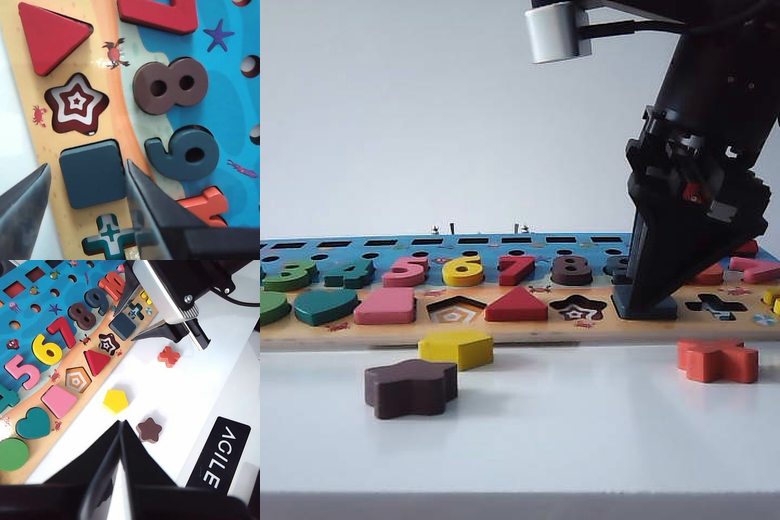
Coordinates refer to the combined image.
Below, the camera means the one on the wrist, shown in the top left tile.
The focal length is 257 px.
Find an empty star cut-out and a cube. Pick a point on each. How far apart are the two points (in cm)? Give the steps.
Empty star cut-out: pixel (77, 104), depth ≈ 14.4 cm
Cube: pixel (92, 172), depth ≈ 13.9 cm
Difference in the image plane ≈ 3.8 cm
Depth difference = 14.4 - 13.9 = 0.5 cm
Total distance = √(difference in the image plane² + depth difference²) = √(3.8² + 0.5²) = 3.8 cm
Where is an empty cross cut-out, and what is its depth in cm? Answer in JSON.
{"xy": [110, 237], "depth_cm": 15.7}
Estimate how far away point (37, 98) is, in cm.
13.9
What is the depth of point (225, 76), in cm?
14.0
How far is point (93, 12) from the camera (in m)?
0.132
